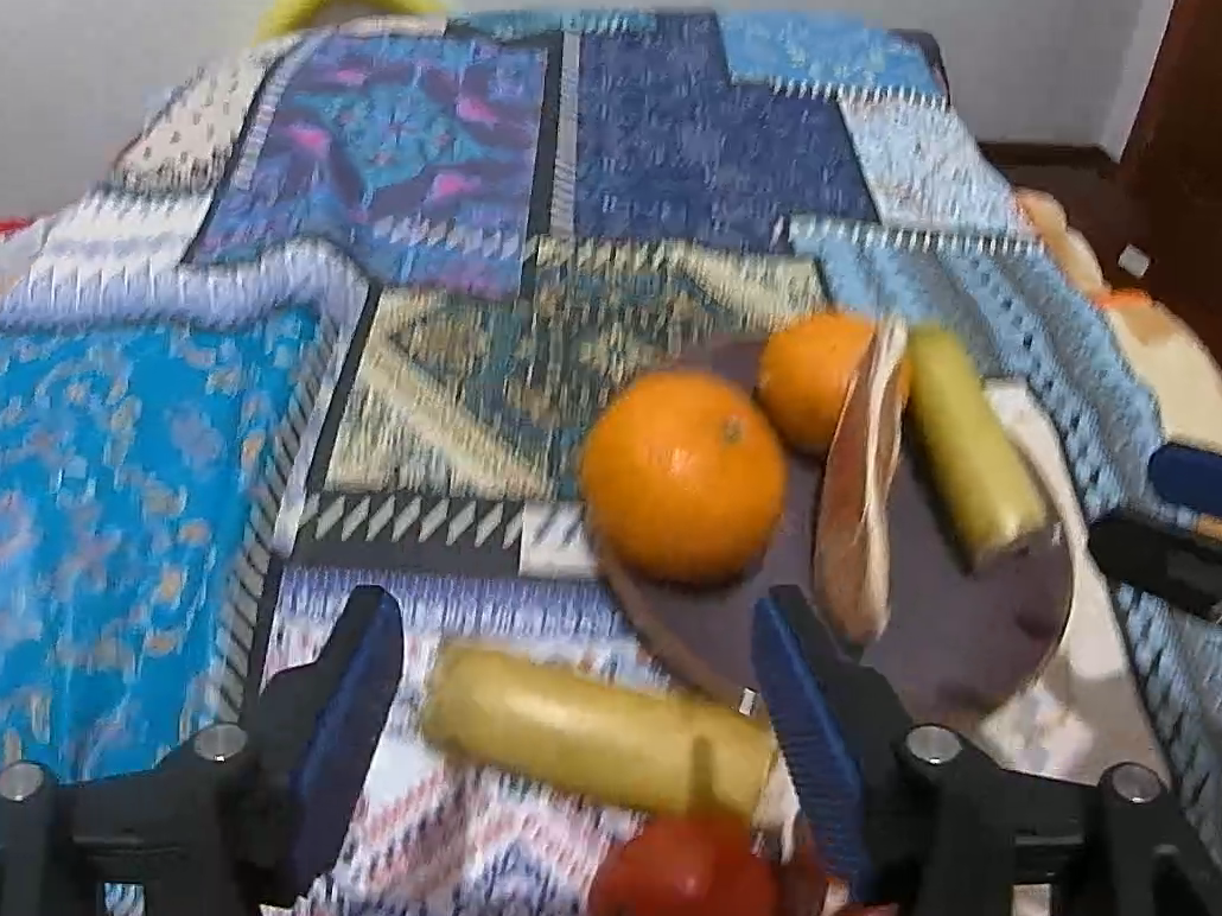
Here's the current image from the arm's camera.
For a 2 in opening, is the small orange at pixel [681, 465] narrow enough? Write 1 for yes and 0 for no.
0
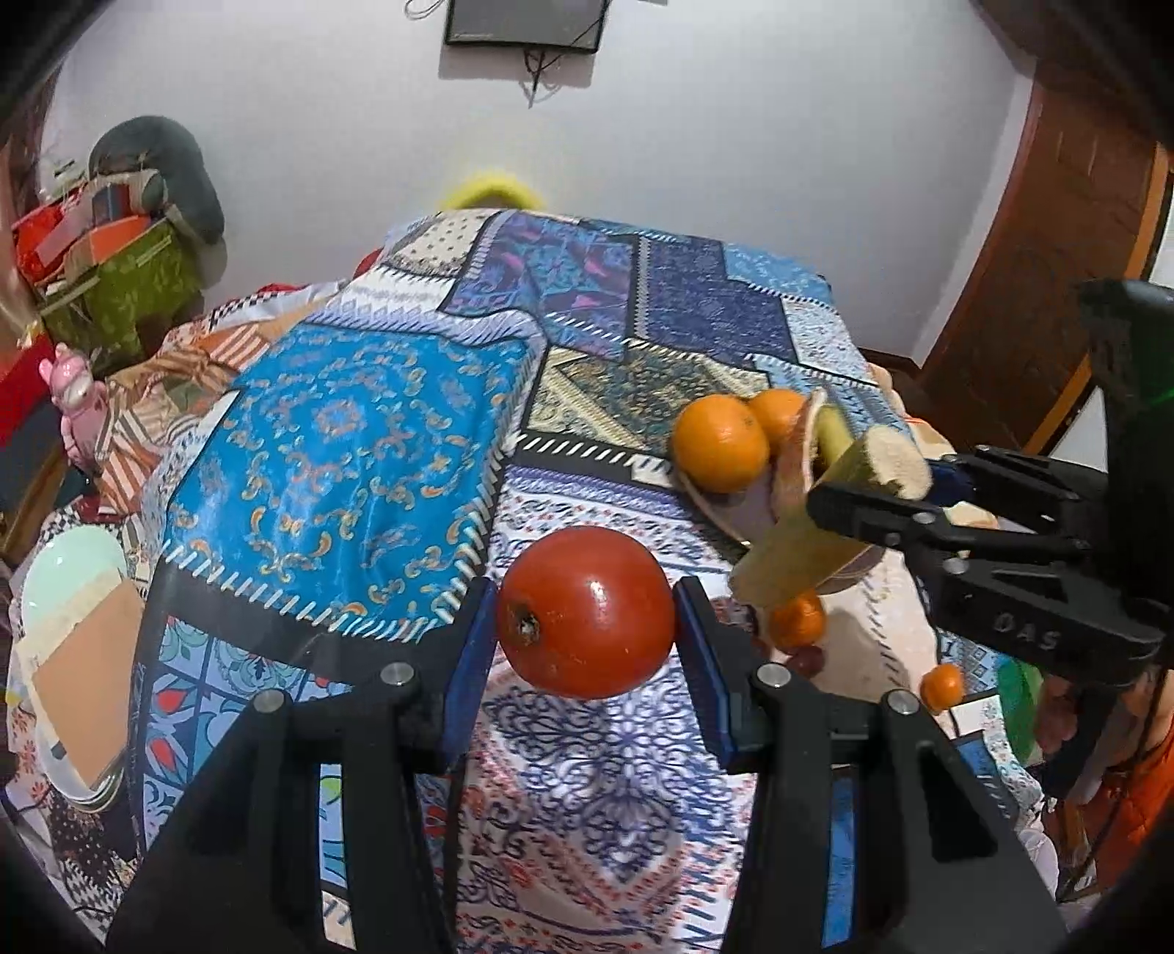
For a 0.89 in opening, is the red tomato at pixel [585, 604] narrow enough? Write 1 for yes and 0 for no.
0
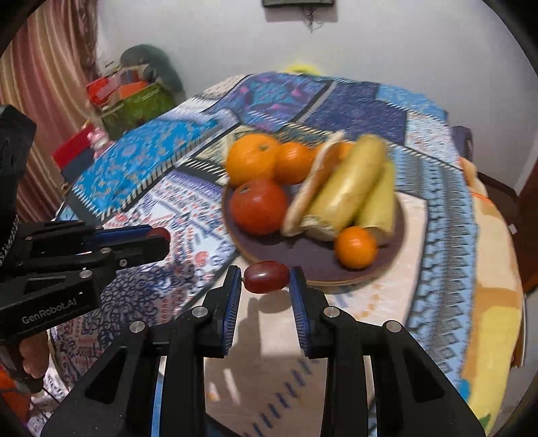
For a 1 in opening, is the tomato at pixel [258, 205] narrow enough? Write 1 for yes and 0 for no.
0
